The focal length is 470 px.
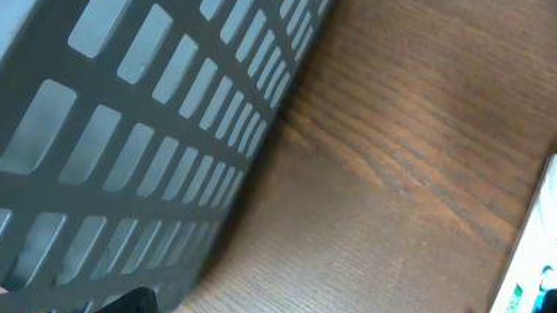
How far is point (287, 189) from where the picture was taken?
35.5 cm

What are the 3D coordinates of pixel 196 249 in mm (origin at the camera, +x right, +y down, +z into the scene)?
(-54, 63, 331)

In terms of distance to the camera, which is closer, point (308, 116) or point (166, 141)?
point (166, 141)

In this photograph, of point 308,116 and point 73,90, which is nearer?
point 73,90

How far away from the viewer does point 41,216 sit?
0.568 feet

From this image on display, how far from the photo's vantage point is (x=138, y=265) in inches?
10.29

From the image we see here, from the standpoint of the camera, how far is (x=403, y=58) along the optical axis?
351 millimetres

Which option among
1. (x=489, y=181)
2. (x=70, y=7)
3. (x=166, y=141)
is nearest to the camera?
(x=70, y=7)

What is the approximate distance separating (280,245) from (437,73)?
174 millimetres

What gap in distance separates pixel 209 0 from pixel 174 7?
0.03 m

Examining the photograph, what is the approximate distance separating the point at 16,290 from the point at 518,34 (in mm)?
341

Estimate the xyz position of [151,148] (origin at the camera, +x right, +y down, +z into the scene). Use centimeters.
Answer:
(-5.4, -0.4, 21.4)

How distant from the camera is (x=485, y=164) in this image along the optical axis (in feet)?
1.05

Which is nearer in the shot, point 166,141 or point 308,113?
point 166,141

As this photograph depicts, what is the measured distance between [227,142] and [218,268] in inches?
4.41

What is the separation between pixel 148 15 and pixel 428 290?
25.1 cm

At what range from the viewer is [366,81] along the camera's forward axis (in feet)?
1.17

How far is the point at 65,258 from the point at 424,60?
0.27 m

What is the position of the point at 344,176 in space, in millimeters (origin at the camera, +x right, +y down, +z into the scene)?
(49, 14, 346)

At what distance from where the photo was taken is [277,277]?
0.34 m

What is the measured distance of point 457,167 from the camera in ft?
1.07

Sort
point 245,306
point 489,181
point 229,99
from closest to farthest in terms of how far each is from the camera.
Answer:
point 229,99 → point 489,181 → point 245,306

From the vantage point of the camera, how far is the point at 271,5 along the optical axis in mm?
260
